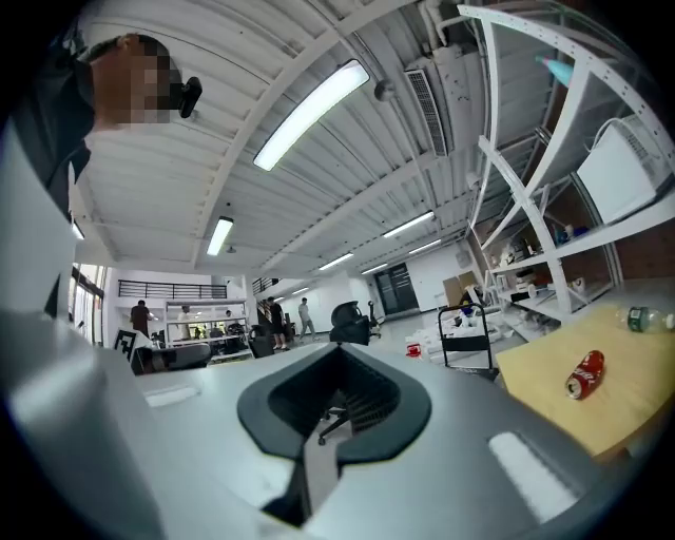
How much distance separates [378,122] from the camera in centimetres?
141.8

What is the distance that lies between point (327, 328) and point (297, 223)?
417.0 cm

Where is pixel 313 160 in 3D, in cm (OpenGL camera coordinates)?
(-35.1, 130.1, -177.3)

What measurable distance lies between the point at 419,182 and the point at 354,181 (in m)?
1.249

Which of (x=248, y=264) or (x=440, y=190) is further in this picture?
(x=248, y=264)

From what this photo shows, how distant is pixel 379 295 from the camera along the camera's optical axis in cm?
633.5

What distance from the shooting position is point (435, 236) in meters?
5.035

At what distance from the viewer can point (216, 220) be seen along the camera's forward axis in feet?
7.321

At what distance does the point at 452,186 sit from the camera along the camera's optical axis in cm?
277.3

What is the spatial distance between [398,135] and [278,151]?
1.469m

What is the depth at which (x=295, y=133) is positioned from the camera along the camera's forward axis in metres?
1.056

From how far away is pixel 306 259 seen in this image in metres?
4.660

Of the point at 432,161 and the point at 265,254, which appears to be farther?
the point at 265,254

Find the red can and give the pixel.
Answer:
[585, 374]

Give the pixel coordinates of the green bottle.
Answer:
(649, 315)

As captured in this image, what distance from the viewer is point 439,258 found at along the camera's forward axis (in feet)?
18.220

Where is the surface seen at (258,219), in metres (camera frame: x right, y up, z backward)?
(-1.461, 0.791, -2.569)

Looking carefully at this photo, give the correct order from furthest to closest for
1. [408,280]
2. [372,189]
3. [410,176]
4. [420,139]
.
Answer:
[408,280], [372,189], [410,176], [420,139]

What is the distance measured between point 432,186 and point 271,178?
2.884 metres
